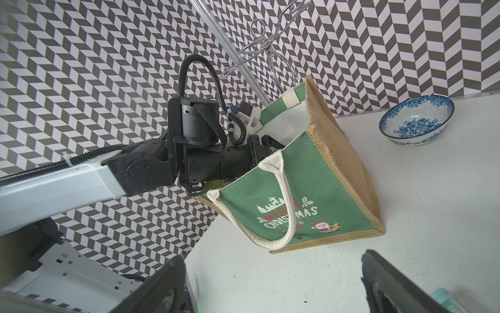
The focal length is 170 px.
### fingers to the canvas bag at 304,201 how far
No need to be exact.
20 cm

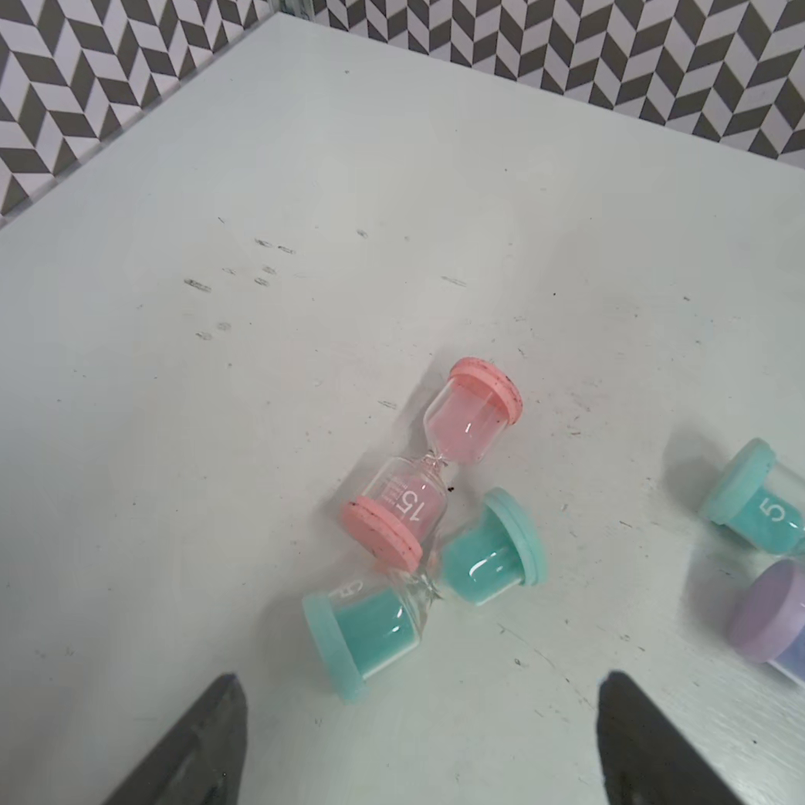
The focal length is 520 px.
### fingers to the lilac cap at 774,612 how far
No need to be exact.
20 cm

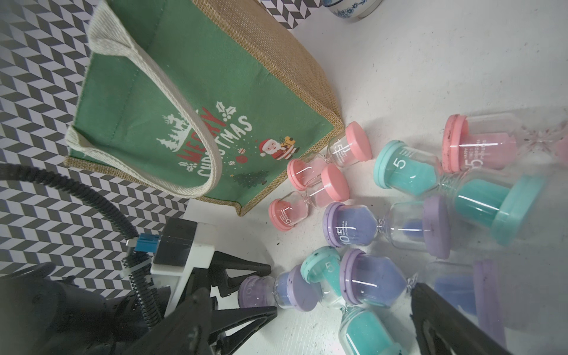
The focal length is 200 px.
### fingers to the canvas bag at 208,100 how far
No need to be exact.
20 cm

